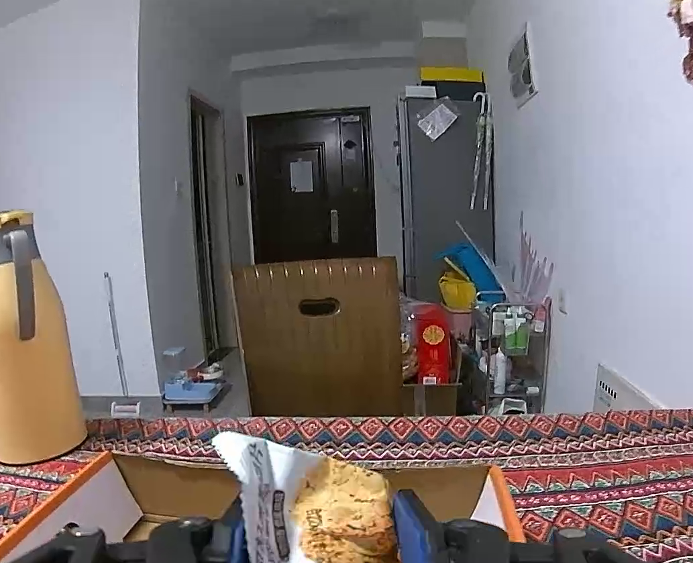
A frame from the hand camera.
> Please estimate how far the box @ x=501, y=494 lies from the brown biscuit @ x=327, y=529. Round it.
Approx. 0.2 m
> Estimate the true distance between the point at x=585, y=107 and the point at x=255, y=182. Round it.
Approx. 3.8 m
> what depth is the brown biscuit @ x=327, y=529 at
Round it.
Approx. 0.1 m
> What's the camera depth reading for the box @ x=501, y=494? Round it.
Approx. 0.3 m
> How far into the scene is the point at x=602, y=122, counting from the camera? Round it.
Approx. 1.3 m
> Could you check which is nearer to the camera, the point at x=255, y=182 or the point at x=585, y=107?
The point at x=585, y=107
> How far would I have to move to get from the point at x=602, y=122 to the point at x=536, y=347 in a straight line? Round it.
Approx. 1.0 m
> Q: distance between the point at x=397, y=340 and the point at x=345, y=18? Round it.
Approx. 3.5 m
